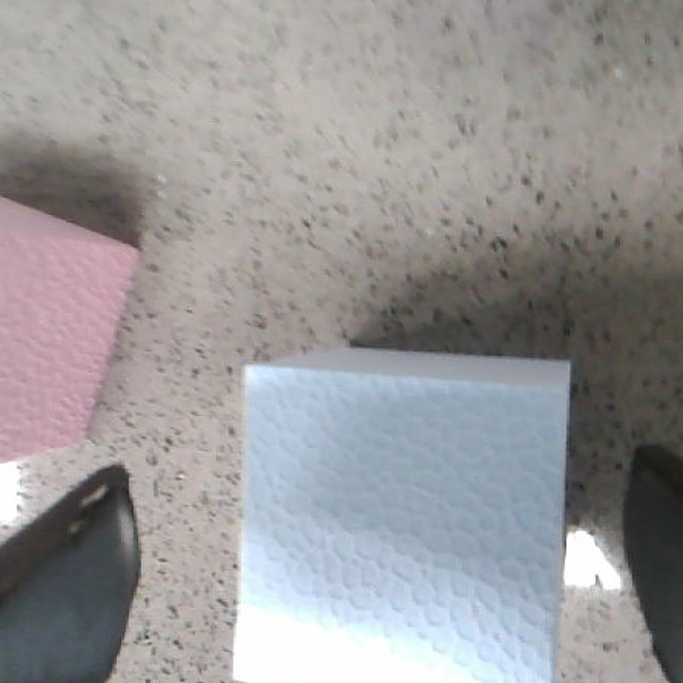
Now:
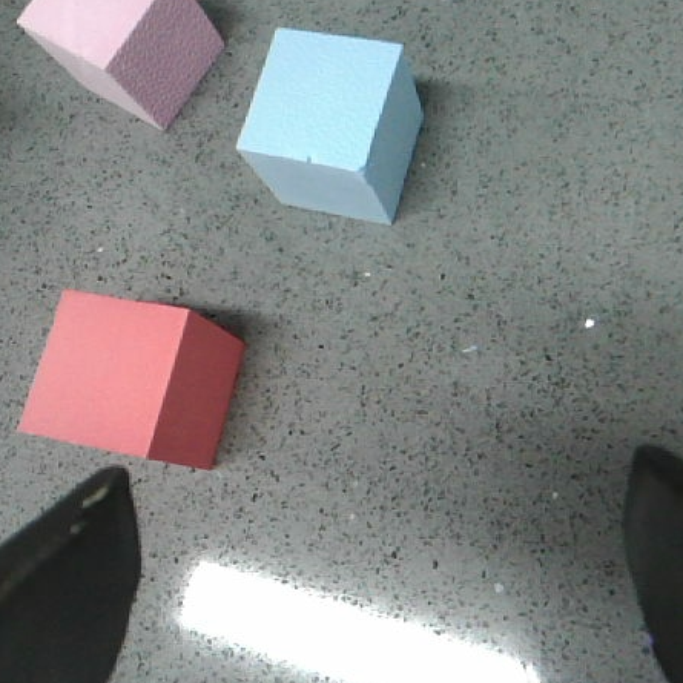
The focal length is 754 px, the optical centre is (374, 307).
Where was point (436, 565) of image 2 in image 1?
out of view
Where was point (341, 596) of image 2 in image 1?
out of view
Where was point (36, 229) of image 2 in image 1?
out of view
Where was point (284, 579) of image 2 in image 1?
out of view
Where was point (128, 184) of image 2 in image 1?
hidden
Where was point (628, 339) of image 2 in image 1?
out of view
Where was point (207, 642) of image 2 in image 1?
out of view
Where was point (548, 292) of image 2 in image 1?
out of view
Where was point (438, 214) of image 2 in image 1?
hidden
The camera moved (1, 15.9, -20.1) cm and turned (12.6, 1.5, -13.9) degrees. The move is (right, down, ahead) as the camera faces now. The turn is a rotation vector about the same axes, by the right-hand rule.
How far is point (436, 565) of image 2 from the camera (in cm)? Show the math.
In image 1: out of view, so can't triangulate
Depth ≈ 31.8 cm
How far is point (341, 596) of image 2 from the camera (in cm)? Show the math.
In image 1: out of view, so can't triangulate
Depth ≈ 32.3 cm
